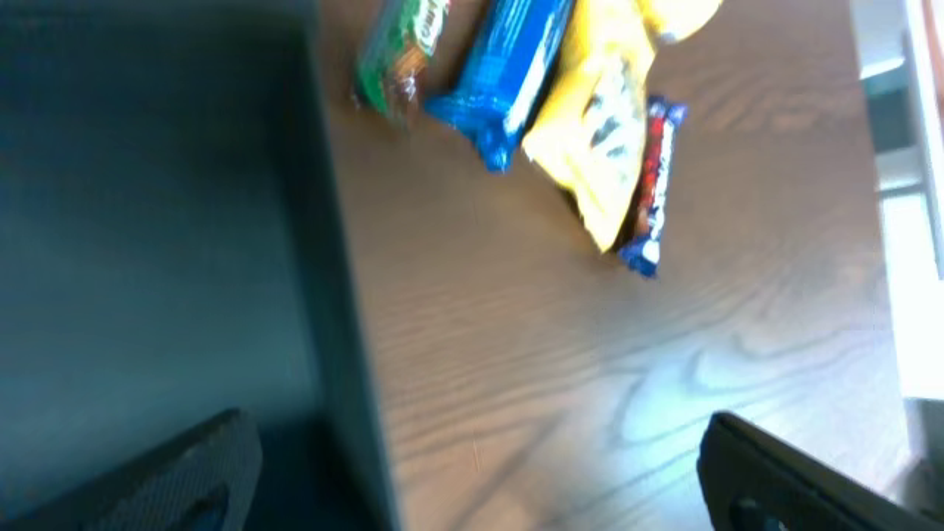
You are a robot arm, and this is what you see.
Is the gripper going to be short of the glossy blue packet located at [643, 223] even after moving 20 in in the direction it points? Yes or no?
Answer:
no
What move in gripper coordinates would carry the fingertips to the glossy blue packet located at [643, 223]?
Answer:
right 4.5 in / down 1.8 in / forward 9.3 in
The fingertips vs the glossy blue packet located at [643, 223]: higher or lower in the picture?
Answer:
lower
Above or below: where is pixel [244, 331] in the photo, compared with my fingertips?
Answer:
above
